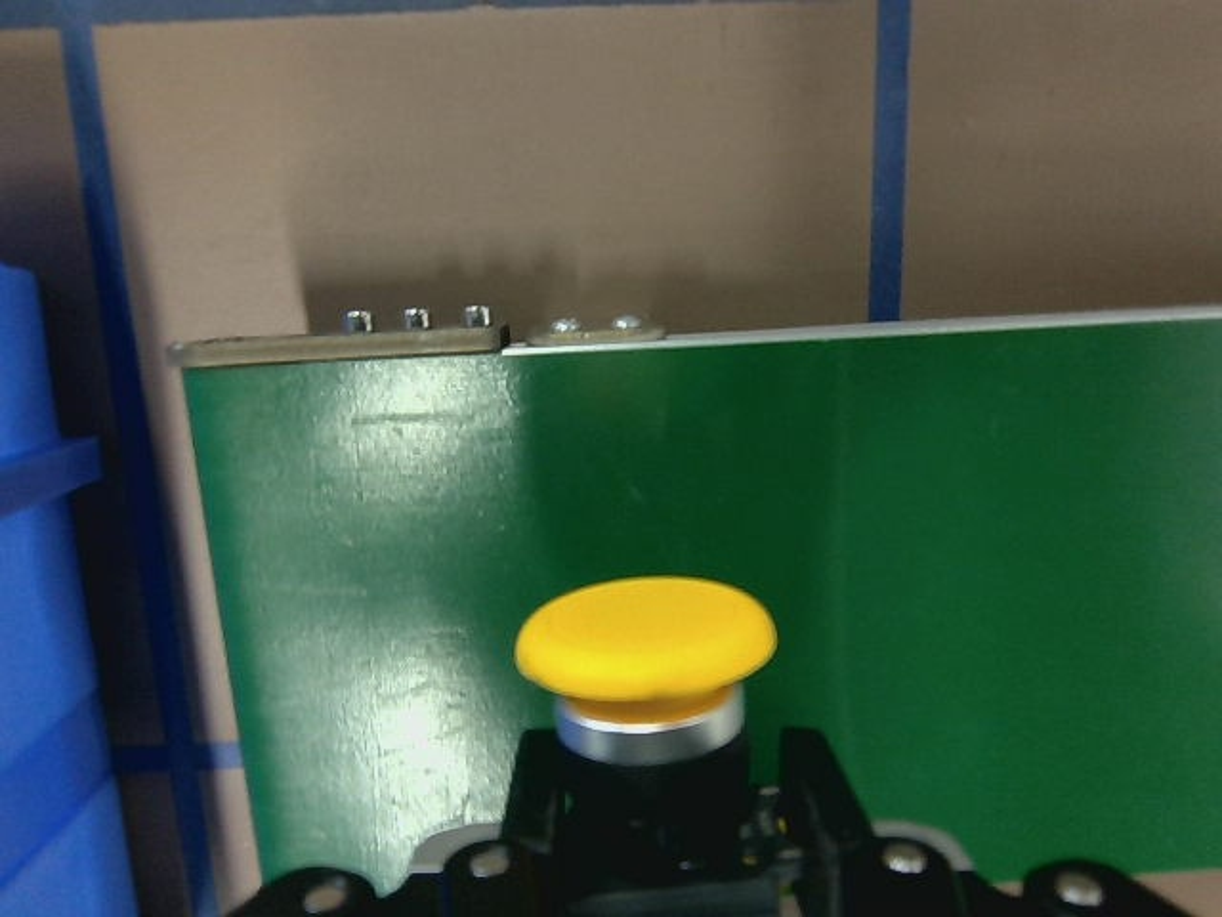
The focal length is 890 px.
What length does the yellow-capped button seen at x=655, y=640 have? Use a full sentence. The object referred to as the yellow-capped button seen at x=655, y=640 is roughly 43 millimeters long.
